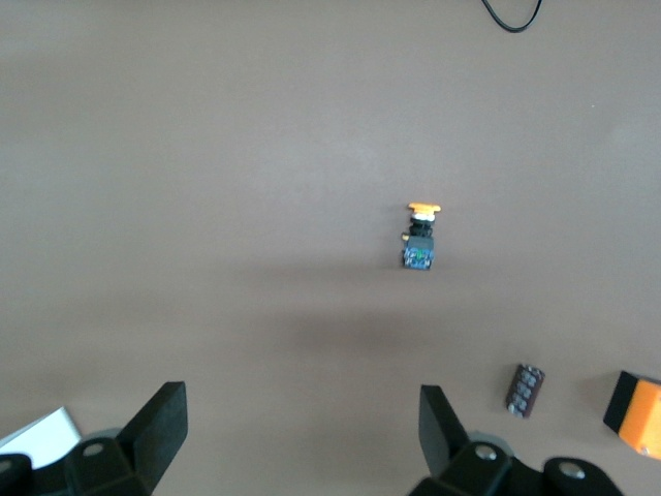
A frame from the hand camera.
Q1. Along its longest axis, how long is the dark component at (527, 390)?
A1. 6.6 centimetres

Q2. Estimate the distance from the camera to the orange box at (639, 414).
A2. 47.6 centimetres

